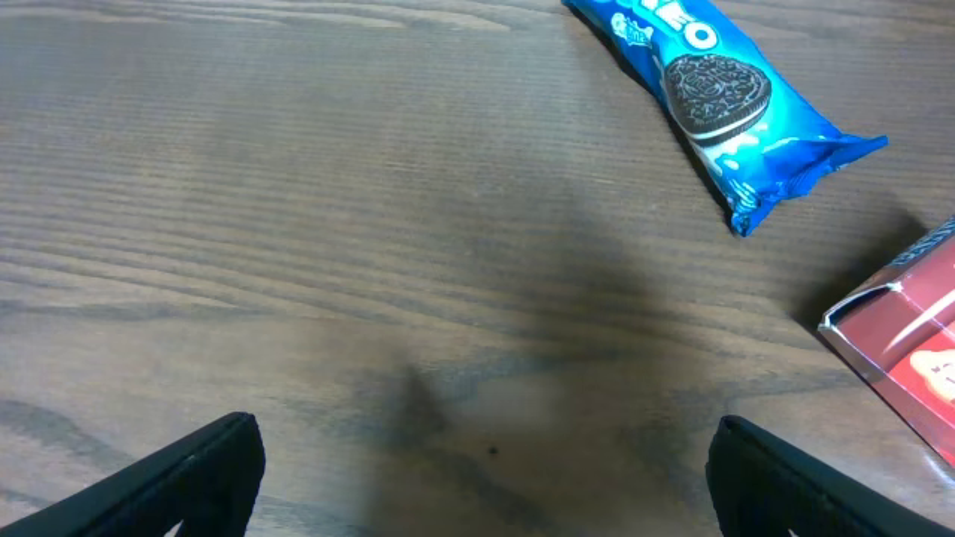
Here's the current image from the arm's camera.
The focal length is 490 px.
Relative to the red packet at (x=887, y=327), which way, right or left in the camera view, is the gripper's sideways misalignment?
left
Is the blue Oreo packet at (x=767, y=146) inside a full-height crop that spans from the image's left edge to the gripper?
no
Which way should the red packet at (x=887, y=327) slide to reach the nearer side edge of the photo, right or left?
right
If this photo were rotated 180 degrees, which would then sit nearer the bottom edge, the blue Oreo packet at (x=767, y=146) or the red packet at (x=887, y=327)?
the blue Oreo packet
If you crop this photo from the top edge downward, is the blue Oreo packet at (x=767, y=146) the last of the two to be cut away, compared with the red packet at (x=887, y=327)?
no
